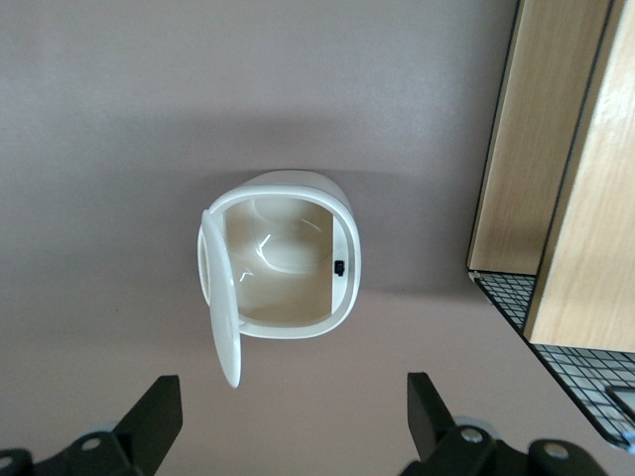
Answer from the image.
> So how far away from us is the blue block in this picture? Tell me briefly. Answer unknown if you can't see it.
unknown
> Point to a black grid, then give the depth in cm. Answer unknown if you can't see it.
571,375, 26.1 cm
